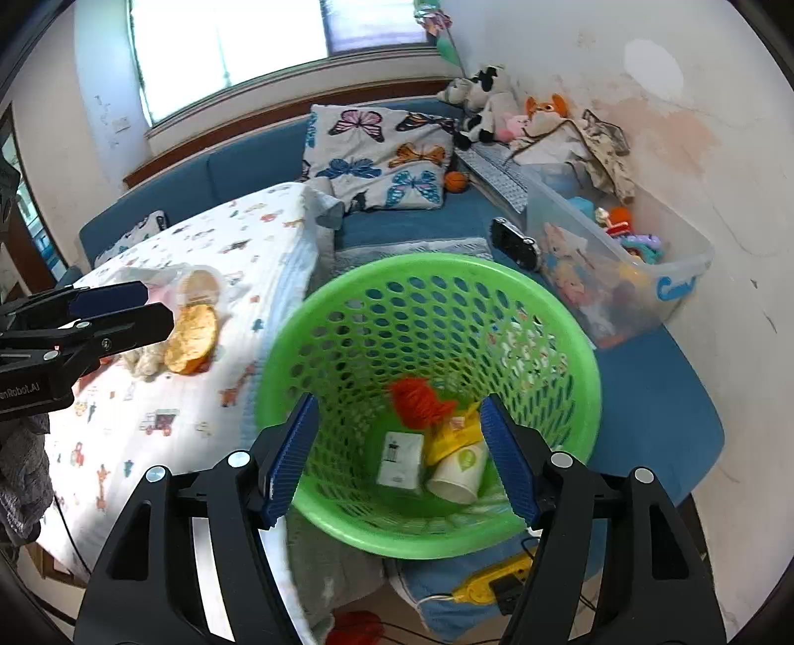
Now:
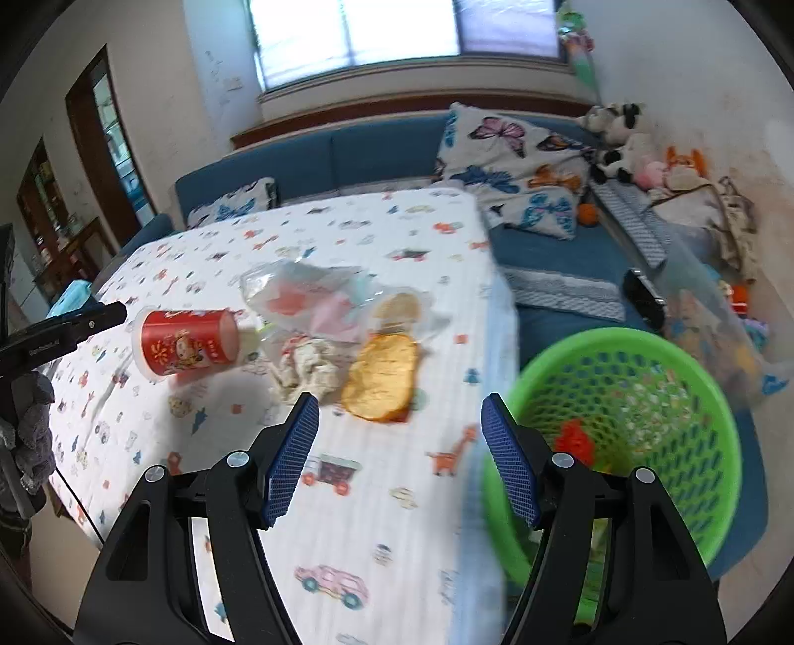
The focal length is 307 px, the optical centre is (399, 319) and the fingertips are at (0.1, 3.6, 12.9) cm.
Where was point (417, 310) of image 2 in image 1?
[216, 283]
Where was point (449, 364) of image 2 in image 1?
[242, 320]
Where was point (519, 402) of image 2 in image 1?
[288, 335]
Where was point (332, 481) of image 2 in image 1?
[162, 427]
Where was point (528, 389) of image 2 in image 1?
[298, 324]
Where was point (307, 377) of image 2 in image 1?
[141, 350]
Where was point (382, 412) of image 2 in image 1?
[184, 363]
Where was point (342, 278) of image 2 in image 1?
[170, 274]
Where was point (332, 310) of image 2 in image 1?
[161, 300]
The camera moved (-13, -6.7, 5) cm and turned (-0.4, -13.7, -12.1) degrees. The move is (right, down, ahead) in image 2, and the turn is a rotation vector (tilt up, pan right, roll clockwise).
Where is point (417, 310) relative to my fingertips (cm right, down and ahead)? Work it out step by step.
Same point in image 1: (216, 283)
Lens distortion: too large to triangulate
Estimated depth ≈ 27.2 cm
Right of the camera = (x − centre x) × depth / focal length = (417 − 399) × 27.2 / 307 = 1.6 cm
Down from the camera = (y − centre y) × depth / focal length = (310 − 319) × 27.2 / 307 = -0.8 cm
From the fingertips = (right, down, depth) − fingertips = (1.6, -0.8, 27.2) − (0.1, 3.6, 12.9) = (1.5, -4.4, 14.3) cm
Between the fingers? no
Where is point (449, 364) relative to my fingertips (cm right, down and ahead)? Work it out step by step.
Same point in image 1: (242, 320)
Lens distortion: too large to triangulate
Estimated depth ≈ 26.6 cm
Right of the camera = (x − centre x) × depth / focal length = (449 − 399) × 26.6 / 307 = 4.3 cm
Down from the camera = (y − centre y) × depth / focal length = (364 − 319) × 26.6 / 307 = 3.9 cm
From the fingertips = (right, down, depth) − fingertips = (4.3, 3.9, 26.6) − (0.1, 3.6, 12.9) = (4.2, 0.3, 13.7) cm
Between the fingers? no
